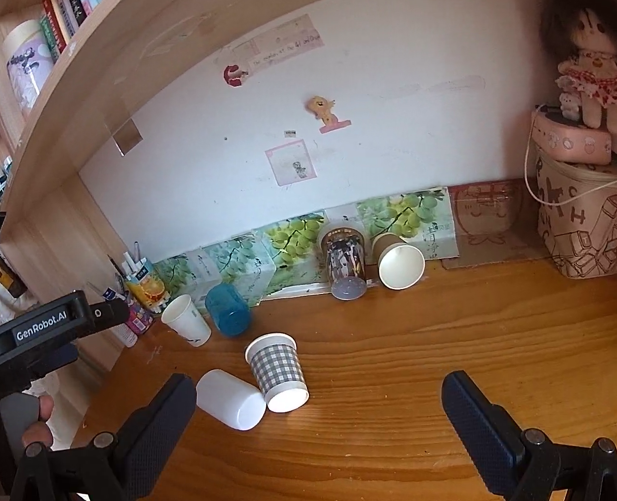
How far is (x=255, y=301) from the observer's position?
22.44 inches

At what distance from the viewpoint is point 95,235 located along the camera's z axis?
0.639 meters

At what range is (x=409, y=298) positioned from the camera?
417 millimetres

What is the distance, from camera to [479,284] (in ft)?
1.246

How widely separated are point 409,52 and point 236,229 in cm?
46.2

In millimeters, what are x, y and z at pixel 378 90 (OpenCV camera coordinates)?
(98, -236, 378)

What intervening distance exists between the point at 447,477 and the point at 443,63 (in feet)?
1.652

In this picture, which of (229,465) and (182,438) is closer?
(229,465)

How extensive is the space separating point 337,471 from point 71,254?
73.9 cm

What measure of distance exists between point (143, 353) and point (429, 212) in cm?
67.8

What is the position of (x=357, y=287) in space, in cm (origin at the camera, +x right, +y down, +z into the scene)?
(7.5, 5.6, 44.5)

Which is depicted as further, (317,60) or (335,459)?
(317,60)

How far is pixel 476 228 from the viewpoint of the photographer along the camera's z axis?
457mm

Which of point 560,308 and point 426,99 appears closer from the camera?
point 560,308

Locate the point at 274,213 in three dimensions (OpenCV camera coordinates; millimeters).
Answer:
(-65, -71, 557)

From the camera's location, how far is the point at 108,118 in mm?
422

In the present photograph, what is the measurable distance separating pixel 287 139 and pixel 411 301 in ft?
1.050

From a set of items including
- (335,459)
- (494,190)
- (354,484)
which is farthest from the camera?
(494,190)

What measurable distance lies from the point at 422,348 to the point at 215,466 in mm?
318

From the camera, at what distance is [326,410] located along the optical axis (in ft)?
1.057

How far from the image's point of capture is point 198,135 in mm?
490

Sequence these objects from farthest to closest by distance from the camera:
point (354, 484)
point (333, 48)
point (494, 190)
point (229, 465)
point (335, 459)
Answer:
1. point (494, 190)
2. point (333, 48)
3. point (229, 465)
4. point (335, 459)
5. point (354, 484)

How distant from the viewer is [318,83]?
15.49 inches
